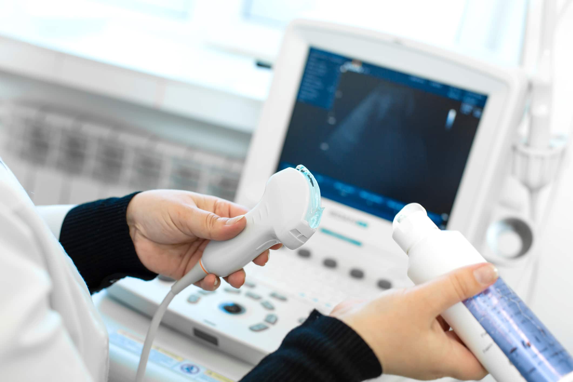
**how wide is the ultrasound monitor at (385,130), more than 6 inches? (yes/no)**
yes

**Which of the two, the black knit cuff at (102,243) or the bottle cap at (411,226), is further from the camera?**
the black knit cuff

**length the white plastic casing at (261,228) please
(in inches)**
7 inches

**need width of the black knit cuff at (102,243)
(in inches)**
3 inches

